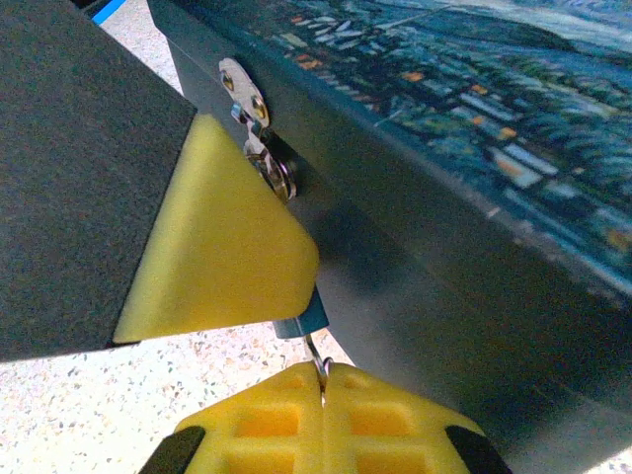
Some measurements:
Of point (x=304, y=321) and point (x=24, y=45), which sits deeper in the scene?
point (x=304, y=321)
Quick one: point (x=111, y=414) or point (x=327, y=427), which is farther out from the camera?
point (x=111, y=414)
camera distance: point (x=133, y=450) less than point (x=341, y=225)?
no
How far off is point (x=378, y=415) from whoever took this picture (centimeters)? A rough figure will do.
7 cm
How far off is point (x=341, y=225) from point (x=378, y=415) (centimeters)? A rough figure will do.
4 cm
